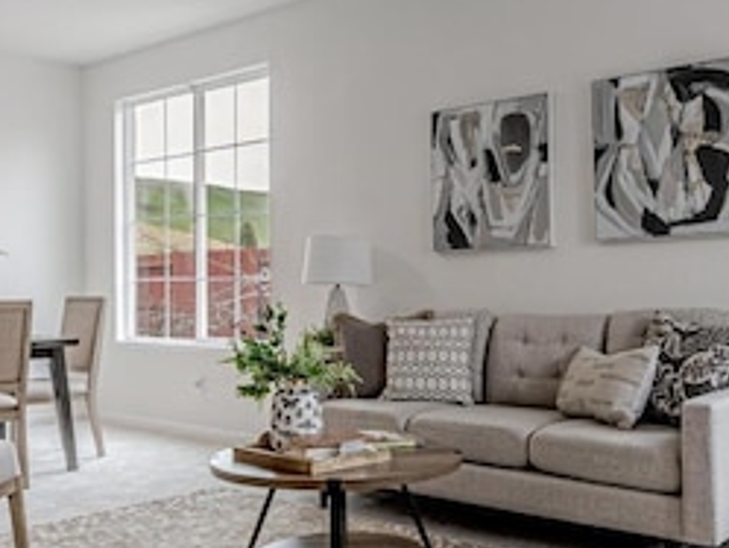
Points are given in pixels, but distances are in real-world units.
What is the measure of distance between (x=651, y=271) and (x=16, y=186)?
5041 mm

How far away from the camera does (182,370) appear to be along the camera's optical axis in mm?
6543

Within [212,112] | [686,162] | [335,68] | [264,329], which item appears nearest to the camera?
[264,329]

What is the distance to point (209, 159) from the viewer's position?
6.58 metres

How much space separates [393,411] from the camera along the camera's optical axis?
3947 mm

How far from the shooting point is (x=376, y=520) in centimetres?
392

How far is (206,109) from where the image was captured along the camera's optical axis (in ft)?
21.7

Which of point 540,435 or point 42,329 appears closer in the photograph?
point 540,435

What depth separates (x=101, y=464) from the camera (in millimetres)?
5396

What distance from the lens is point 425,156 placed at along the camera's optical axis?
5.01 m

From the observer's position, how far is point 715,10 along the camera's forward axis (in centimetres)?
379

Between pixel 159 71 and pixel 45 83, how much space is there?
1068mm

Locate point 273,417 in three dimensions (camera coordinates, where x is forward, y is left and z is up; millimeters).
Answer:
(3126, 297, -494)

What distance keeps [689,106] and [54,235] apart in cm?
520

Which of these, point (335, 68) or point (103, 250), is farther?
point (103, 250)

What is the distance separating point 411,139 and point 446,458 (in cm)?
259

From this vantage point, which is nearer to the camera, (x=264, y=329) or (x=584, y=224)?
(x=264, y=329)

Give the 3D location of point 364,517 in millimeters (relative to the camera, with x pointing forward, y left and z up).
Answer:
(3997, -13, -1083)

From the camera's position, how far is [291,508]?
13.5 feet

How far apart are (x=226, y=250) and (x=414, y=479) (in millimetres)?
3947

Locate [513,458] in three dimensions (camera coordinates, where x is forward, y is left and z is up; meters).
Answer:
(3.42, -0.59, -0.72)

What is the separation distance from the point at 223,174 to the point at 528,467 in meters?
3.74

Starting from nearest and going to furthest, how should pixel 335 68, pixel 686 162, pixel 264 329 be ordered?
1. pixel 264 329
2. pixel 686 162
3. pixel 335 68
